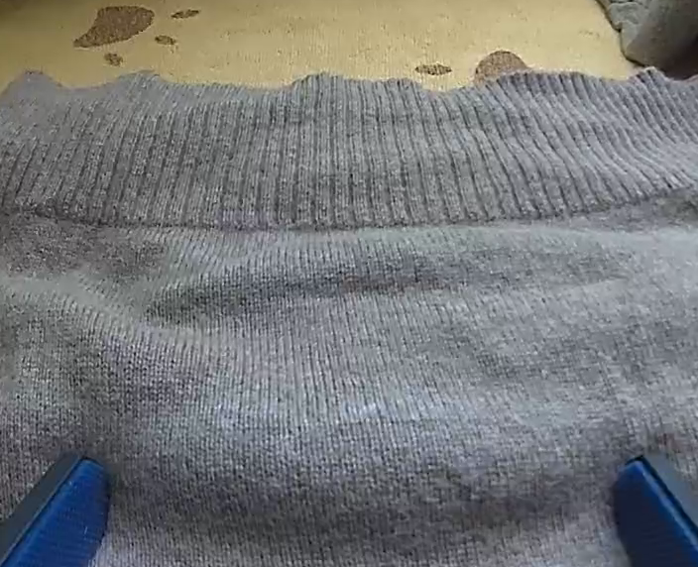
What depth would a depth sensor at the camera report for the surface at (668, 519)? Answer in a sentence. By my estimate, the surface at (668, 519) is 83 millimeters from the camera.
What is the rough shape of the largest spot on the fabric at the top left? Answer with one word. Oval
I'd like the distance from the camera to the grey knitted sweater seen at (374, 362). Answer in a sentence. The grey knitted sweater seen at (374, 362) sits 122 millimeters from the camera.
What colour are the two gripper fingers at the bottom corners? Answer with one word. Blue
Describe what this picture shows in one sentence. A grey knitted garment with a ribbed edge lies on a yellow surface with brown spots, with two blue gripper fingers at the bottom corners.
